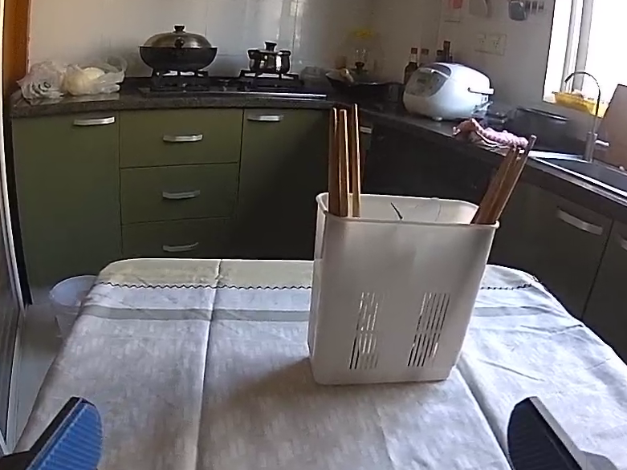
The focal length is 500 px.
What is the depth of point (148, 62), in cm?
179.8
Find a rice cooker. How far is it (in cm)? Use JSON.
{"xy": [438, 91], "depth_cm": 160.5}
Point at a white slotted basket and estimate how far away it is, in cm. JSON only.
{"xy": [398, 272], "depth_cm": 38.0}
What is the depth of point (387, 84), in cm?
208.1
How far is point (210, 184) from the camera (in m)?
1.879
